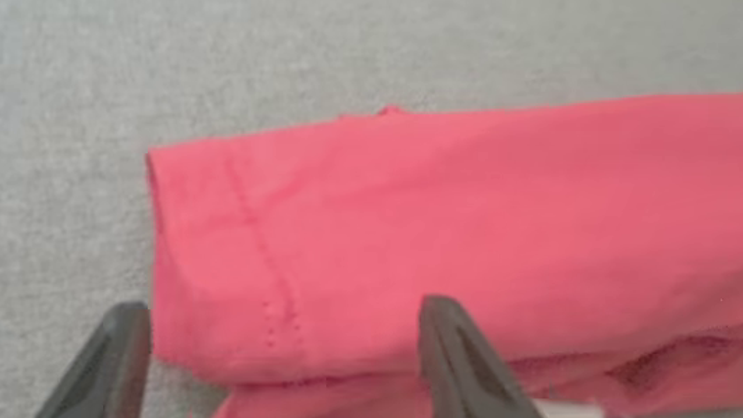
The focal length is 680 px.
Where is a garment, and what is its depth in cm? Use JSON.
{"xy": [706, 250], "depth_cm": 12.7}
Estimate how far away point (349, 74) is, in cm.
21.7
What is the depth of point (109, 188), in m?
0.174
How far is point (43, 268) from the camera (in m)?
0.158
